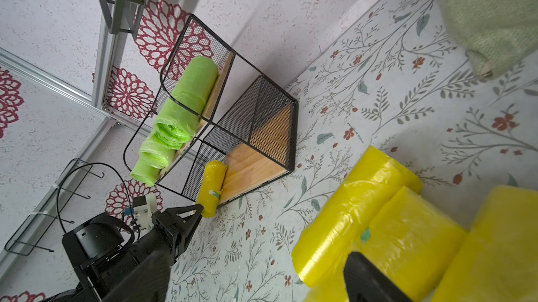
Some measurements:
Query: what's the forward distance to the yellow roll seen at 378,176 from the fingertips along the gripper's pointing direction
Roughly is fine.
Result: 9 centimeters
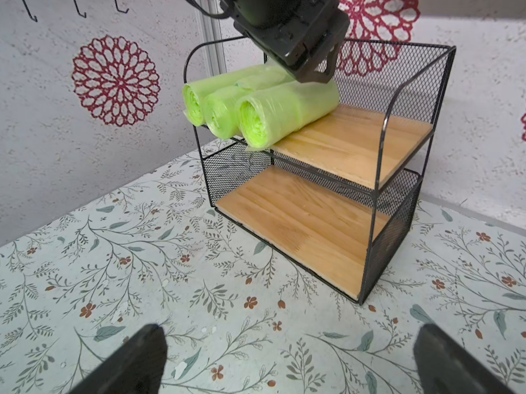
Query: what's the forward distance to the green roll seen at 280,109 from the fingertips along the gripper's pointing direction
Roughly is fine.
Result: 24 centimeters
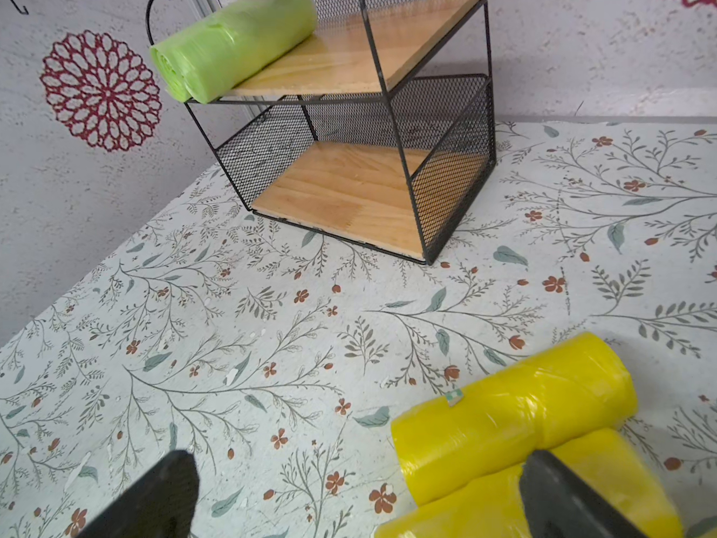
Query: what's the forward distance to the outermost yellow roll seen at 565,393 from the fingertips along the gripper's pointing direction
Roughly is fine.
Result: 9 centimeters
